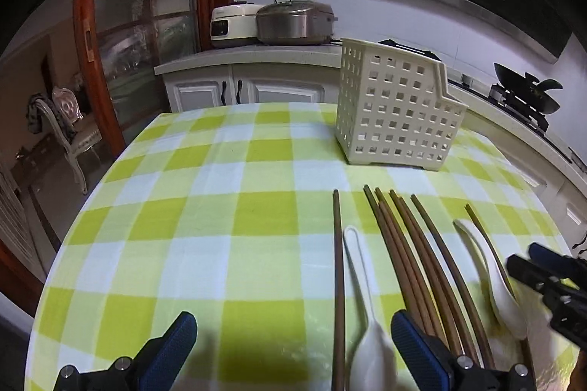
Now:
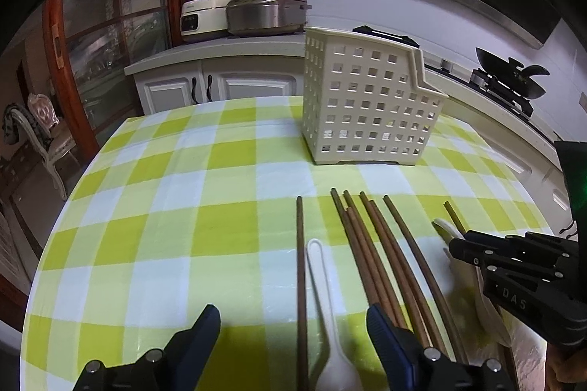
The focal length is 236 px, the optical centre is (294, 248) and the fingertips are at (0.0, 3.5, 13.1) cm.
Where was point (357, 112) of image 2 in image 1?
[389, 117]
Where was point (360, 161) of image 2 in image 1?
[389, 164]
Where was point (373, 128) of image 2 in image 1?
[402, 133]
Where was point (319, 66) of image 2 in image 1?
[356, 73]
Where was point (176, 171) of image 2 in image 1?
[216, 161]
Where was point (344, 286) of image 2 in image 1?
[378, 269]
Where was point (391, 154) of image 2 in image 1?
[417, 158]
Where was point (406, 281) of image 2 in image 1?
[433, 268]
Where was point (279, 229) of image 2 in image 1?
[317, 216]
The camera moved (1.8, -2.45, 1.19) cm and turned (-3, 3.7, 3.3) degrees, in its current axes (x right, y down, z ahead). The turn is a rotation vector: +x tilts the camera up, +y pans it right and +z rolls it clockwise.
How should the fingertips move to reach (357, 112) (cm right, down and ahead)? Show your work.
In image 1: (389, 117)
Lens distortion: too large to triangulate
Estimated depth ≈ 19.7 cm
Right of the camera ≈ 6.2 cm
Down from the camera ≈ -13.3 cm
Offset = (right, down, depth) - fingertips = (6.2, -13.3, 19.7) - (0.0, 3.5, 13.1) = (6.2, -16.8, 6.6) cm
If I closed now, would that point be between the fingertips? no
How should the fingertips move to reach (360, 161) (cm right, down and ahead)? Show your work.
In image 1: (389, 164)
Lens distortion: too large to triangulate
Estimated depth ≈ 26.0 cm
Right of the camera ≈ 7.9 cm
Down from the camera ≈ -10.3 cm
Offset = (right, down, depth) - fingertips = (7.9, -10.3, 26.0) - (0.0, 3.5, 13.1) = (7.9, -13.8, 12.9) cm
If I closed now, would that point be between the fingertips? no
